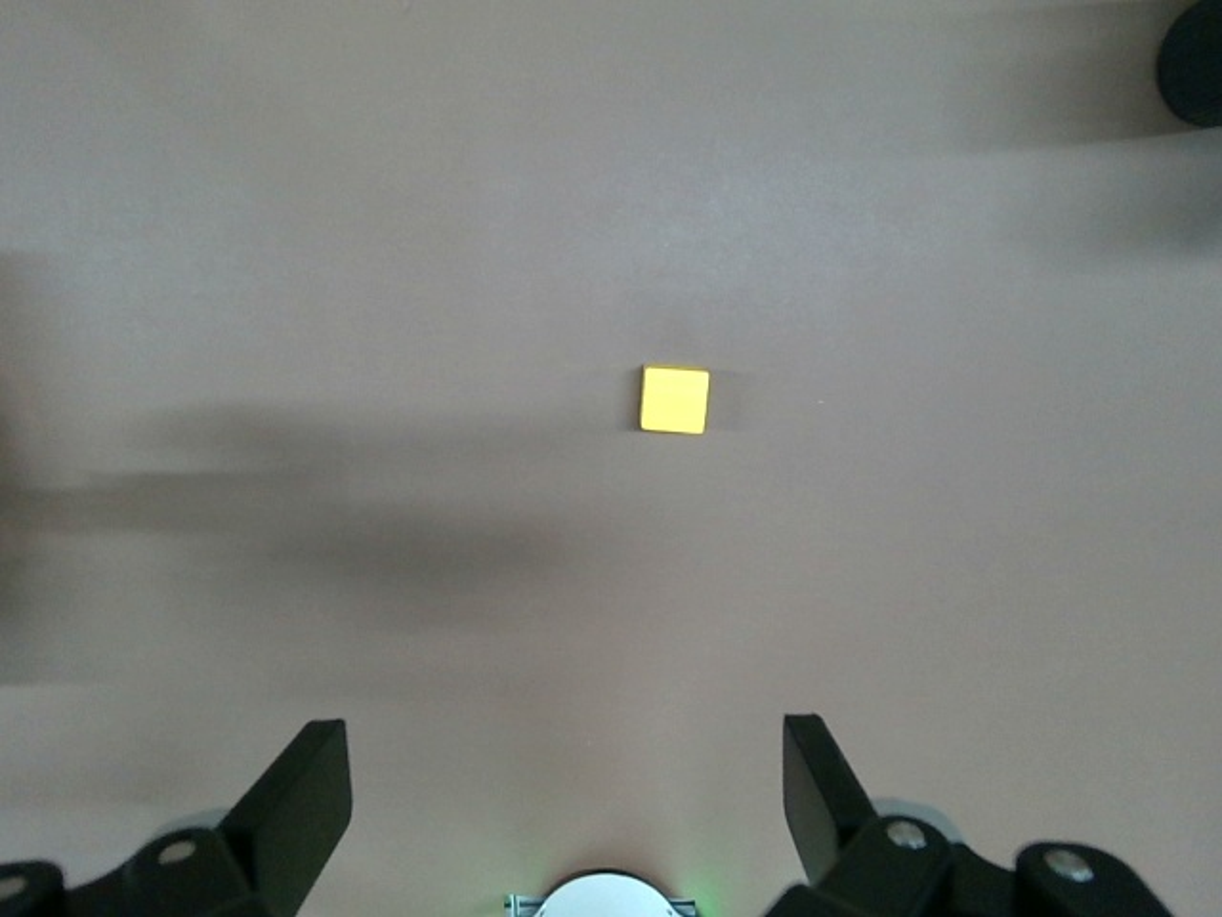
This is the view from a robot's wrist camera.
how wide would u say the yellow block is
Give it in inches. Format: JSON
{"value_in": 2.0}
